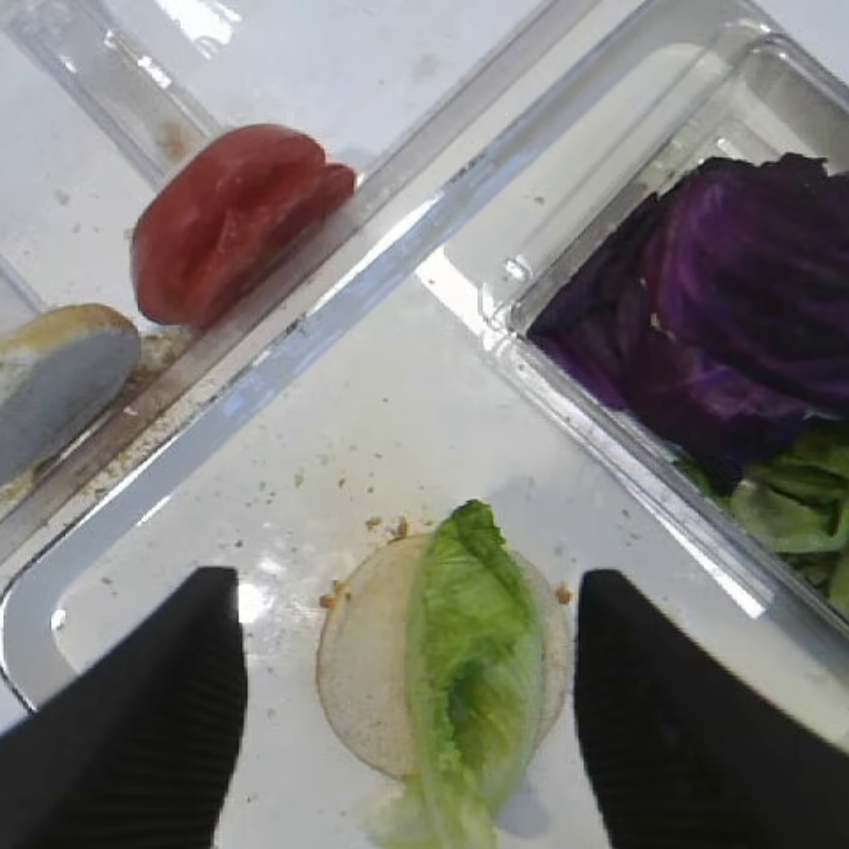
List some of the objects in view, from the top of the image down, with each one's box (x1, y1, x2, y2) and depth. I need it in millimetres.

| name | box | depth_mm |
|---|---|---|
| red tomato | [131, 126, 356, 327] | 286 |
| green lettuce | [371, 501, 543, 849] | 283 |
| round bread slice | [317, 534, 571, 778] | 316 |

